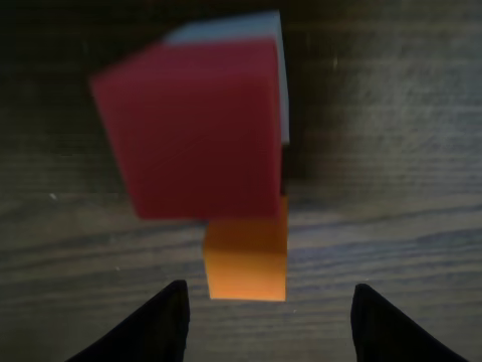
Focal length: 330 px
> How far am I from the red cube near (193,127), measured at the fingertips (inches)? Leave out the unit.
2.6
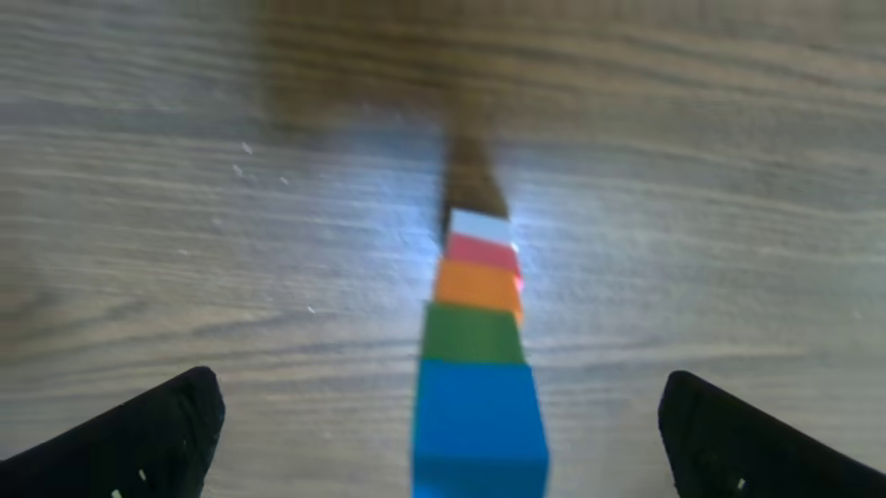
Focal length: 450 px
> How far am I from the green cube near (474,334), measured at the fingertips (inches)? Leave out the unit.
1.0
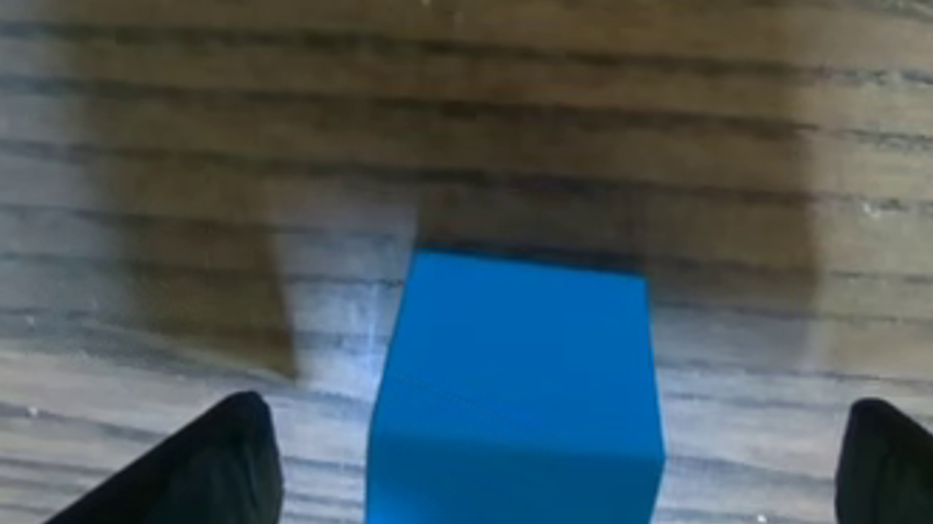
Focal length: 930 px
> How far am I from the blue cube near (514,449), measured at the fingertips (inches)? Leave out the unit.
0.9
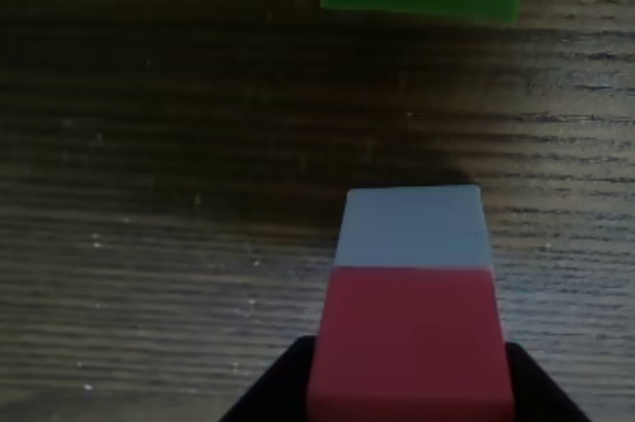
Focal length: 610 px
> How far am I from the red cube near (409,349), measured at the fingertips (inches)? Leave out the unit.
0.7
